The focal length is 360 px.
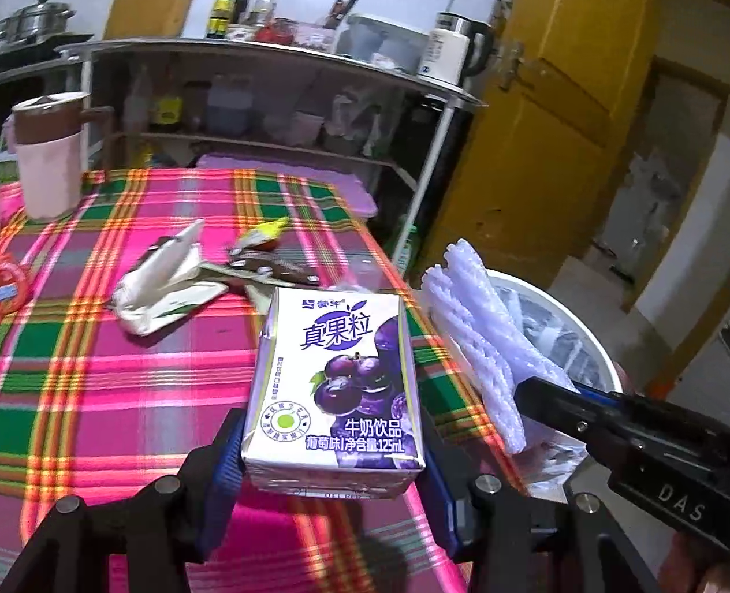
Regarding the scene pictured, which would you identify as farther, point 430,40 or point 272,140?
point 272,140

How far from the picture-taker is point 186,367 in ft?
0.65

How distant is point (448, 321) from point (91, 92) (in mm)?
1054

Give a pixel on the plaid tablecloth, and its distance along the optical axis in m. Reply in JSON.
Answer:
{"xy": [45, 381], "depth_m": 0.147}

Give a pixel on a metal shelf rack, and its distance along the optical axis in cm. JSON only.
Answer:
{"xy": [279, 48], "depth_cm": 69.0}

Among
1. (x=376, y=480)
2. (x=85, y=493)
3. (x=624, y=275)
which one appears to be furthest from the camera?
(x=624, y=275)

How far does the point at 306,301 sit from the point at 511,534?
0.10 m

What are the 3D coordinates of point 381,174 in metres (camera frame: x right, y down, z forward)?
(0.074, -0.501, 1.395)

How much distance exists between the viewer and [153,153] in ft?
3.45

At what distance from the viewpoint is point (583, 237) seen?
8.265 ft

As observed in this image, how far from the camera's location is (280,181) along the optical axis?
470 millimetres

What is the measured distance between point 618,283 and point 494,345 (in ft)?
10.94

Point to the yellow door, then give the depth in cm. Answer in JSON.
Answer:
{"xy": [553, 109], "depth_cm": 100.3}

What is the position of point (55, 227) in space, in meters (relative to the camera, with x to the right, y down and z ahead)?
(-0.320, -0.081, 0.262)

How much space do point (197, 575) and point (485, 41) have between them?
3.646ft

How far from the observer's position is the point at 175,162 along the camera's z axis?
110.9cm

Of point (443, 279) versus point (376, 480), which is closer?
point (376, 480)

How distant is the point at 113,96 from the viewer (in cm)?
79.0

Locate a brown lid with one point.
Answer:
(48, 122)

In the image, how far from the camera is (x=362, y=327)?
123mm

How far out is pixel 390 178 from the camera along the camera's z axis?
4.351 ft
